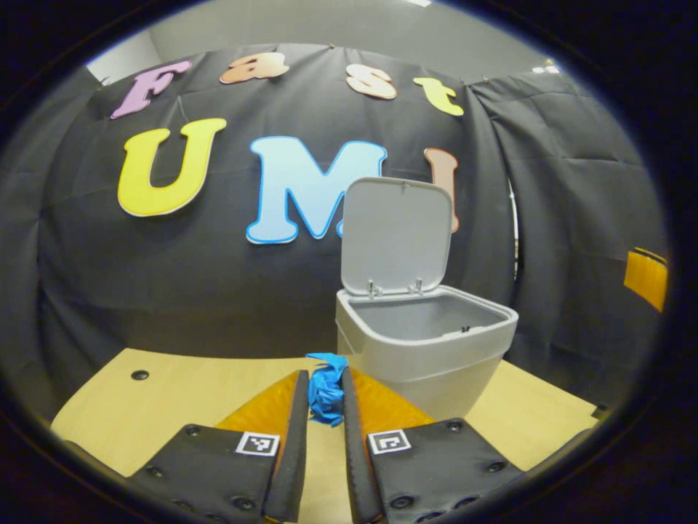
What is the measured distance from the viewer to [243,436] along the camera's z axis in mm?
54

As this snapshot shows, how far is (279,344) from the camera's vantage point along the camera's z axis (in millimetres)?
629

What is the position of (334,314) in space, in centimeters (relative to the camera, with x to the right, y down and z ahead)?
(-4.2, 17.3, 66.6)

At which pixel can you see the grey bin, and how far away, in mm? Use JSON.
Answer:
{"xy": [427, 349], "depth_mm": 185}

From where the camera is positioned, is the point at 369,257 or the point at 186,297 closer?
the point at 369,257

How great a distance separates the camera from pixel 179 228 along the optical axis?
1.662 ft

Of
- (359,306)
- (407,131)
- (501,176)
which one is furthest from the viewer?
(501,176)

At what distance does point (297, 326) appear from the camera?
0.637m

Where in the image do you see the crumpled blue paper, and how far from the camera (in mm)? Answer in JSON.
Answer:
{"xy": [326, 386], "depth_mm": 120}

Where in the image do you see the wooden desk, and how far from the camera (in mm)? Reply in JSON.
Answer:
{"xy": [176, 397], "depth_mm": 327}

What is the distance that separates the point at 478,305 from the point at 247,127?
0.754 m

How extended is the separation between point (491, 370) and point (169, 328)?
2.586ft

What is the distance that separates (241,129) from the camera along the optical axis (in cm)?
52.8

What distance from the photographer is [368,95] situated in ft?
2.096

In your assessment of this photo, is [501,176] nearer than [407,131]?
No

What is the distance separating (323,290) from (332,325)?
0.130m

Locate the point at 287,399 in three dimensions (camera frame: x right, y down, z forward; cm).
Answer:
(-2.9, 7.9, 9.5)

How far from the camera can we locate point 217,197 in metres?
0.533

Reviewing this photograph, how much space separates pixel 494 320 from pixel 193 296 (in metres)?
0.694

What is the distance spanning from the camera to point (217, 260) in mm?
550
